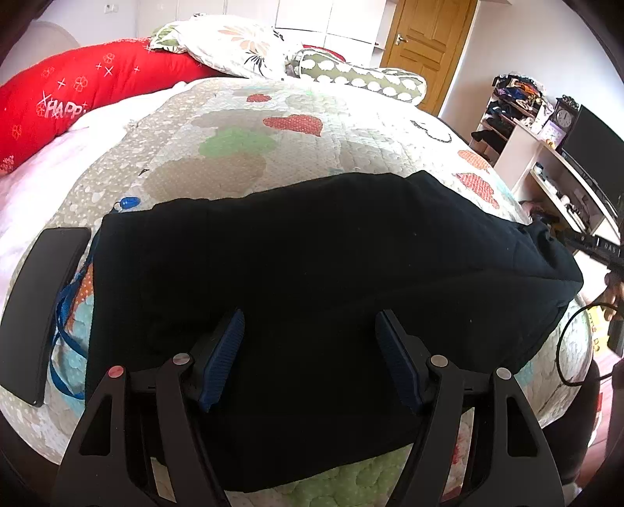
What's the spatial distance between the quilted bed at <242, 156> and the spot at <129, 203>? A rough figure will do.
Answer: Approx. 13 cm
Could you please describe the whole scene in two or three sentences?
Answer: This is a bedroom seen from just above a bed, with a piece of black fabric spread over a patchwork-style quilt. Dark gripper fingers reach in from the bottom edge, and a dark phone-like device lies at the left. Pillows, a door and cluttered shelves beside a black screen can be seen in the background.
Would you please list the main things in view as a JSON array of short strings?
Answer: ["black cloth", "quilted bedspread", "pillows", "smartphone", "blue ribbon", "door", "shelves", "black screen", "gripper fingers"]
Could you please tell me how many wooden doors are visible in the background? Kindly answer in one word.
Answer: One
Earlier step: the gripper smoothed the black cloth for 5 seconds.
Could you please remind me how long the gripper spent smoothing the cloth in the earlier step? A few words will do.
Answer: 5 seconds
